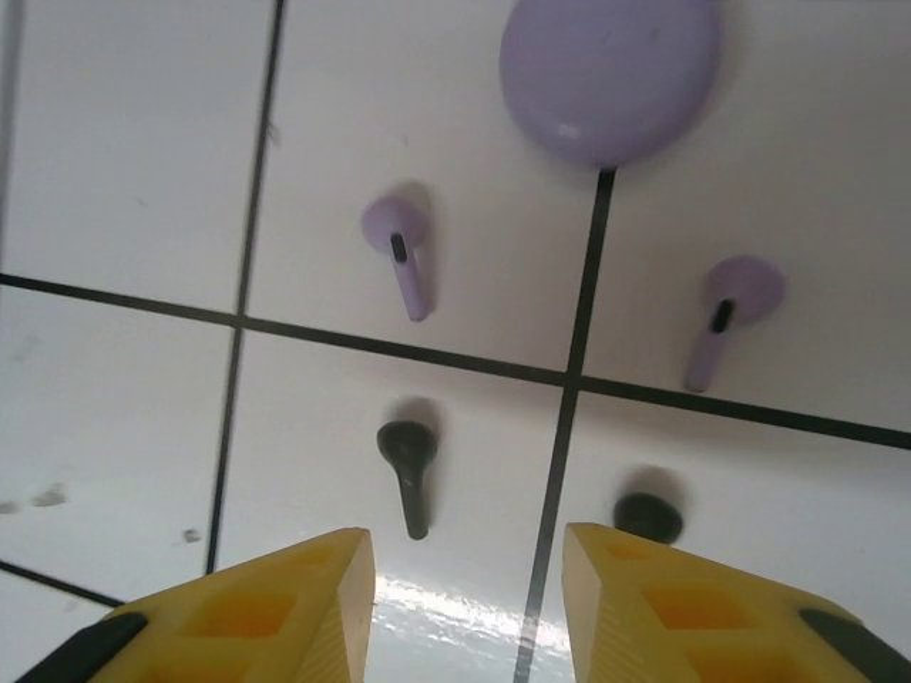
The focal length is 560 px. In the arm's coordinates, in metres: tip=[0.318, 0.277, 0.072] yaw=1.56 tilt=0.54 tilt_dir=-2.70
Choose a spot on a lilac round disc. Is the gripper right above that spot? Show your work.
Lilac round disc: pixel (611, 64)
Spot straight below the gripper: (522, 480)
Offset right in the picture ≈ 0.026 m
Offset up in the picture ≈ 0.096 m
Picture right, in the arm's axes = (cos(yaw), sin(yaw)) = (cos(1.56), sin(1.56)) = (0.011, 1.000)
Picture up, in the arm's axes = (-sin(yaw), cos(yaw)) = (-1.000, 0.011)
Move = offset right × picture right + offset up × picture up = 0.026 × (0.011, 1.000) + 0.096 × (-1.000, 0.011) = (-0.096, 0.027) m
Target = tip + move = (0.318, 0.277) + (-0.096, 0.027) = (0.222, 0.304) m
Length of the move = √((-0.096)² + 0.027²) = 0.100 m
Lined up (within 0.02 m)? 0.100 ≥ 0.02, so no
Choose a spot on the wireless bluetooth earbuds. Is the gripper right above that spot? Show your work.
Wireless bluetooth earbuds: pixel (409, 471)
Spot straight below the gripper: (522, 480)
Offset right in the picture ≈ -0.028 m
Offset up in the picture ≈ 0.004 m
Picture right, in the arm's axes = (cos(yaw), sin(yaw)) = (cos(1.56), sin(1.56)) = (0.011, 1.000)
Picture up, in the arm's axes = (-sin(yaw), cos(yaw)) = (-1.000, 0.011)
Move = offset right × picture right + offset up × picture up = -0.028 × (0.011, 1.000) + 0.004 × (-1.000, 0.011) = (-0.004, -0.028) m
Target = tip + move = (0.318, 0.277) + (-0.004, -0.028) = (0.314, 0.249) m
Length of the move = √((-0.004)² + (-0.028)²) = 0.028 m
Lined up (within 0.02 m)? 0.028 ≥ 0.02, so no
